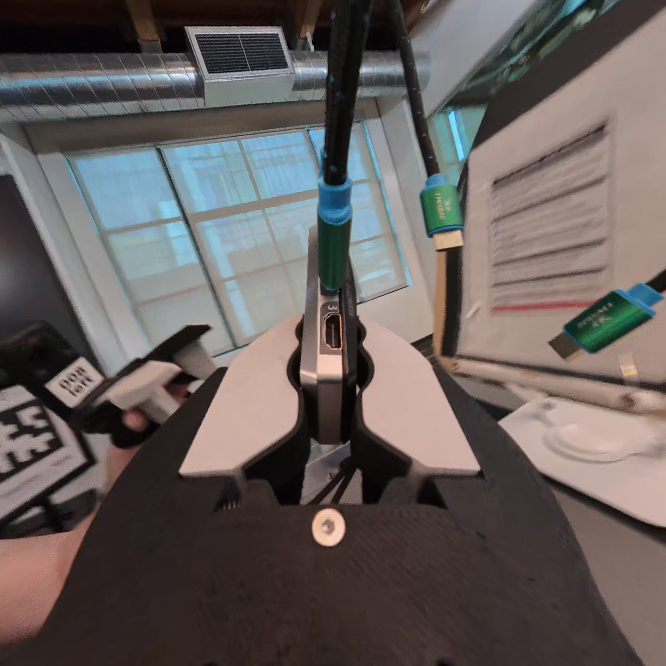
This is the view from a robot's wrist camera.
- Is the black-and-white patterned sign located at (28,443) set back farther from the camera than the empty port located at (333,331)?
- Yes.
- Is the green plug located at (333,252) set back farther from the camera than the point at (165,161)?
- No.
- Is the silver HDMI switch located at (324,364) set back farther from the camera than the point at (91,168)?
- No.
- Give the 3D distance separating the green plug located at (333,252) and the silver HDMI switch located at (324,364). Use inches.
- 1.4 in.
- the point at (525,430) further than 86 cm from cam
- No.
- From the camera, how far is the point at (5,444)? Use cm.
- 64.3 cm.
